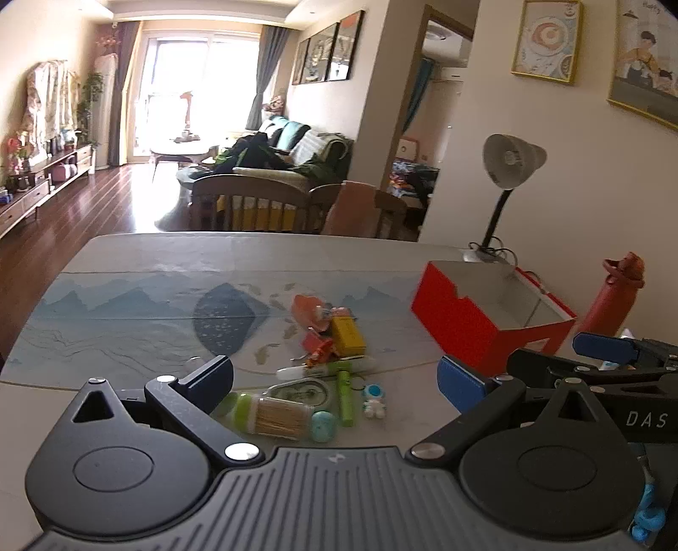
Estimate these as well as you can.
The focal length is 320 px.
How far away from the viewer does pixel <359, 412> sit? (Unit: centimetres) 37.8
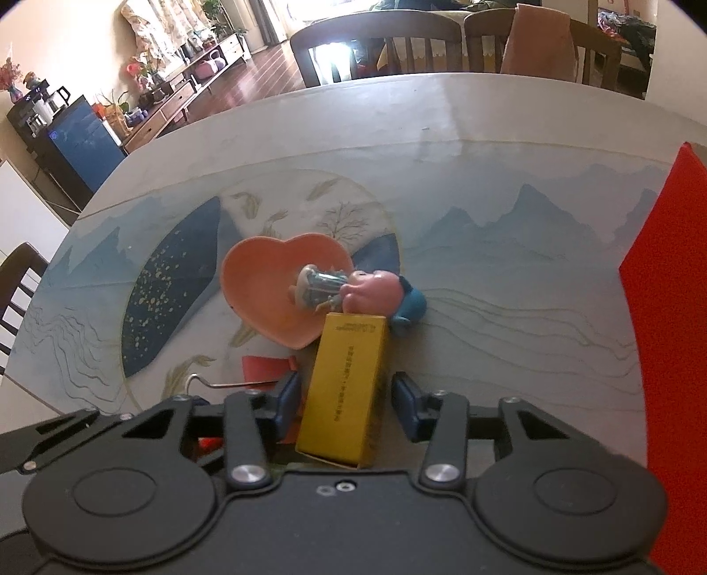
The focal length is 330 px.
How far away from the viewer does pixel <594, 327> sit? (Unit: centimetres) 15.5
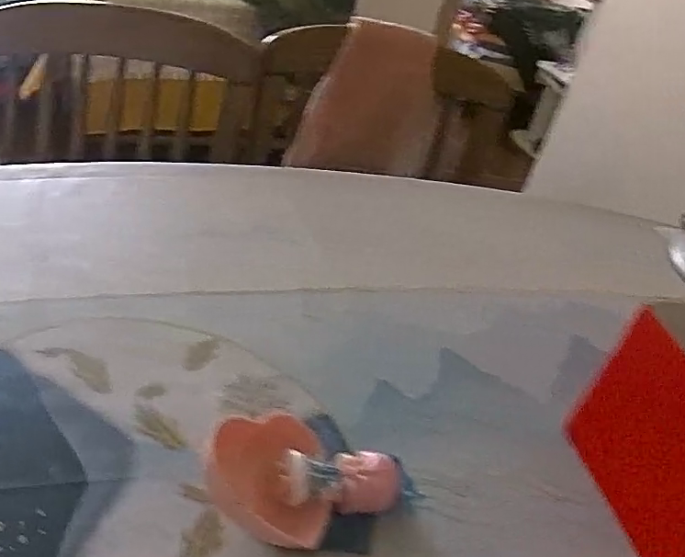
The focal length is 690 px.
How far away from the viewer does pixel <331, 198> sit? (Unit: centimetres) 60.6
